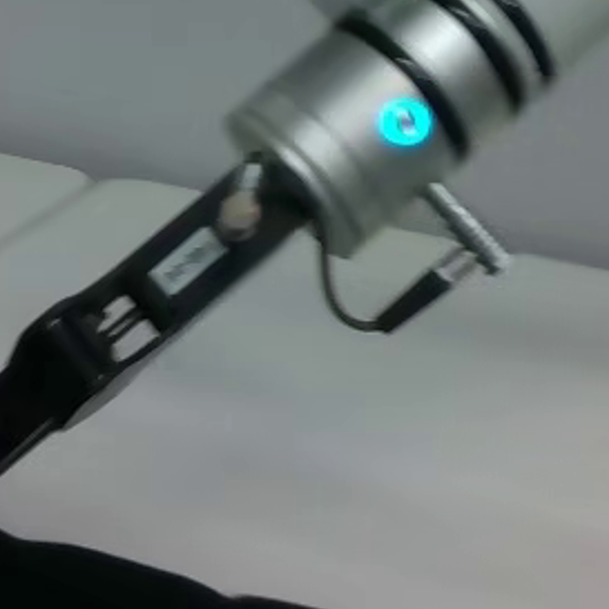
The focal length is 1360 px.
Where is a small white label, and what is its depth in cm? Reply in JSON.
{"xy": [204, 246], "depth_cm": 44.8}
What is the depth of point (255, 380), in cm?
65.5
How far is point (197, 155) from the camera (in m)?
0.95
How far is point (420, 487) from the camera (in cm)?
57.0
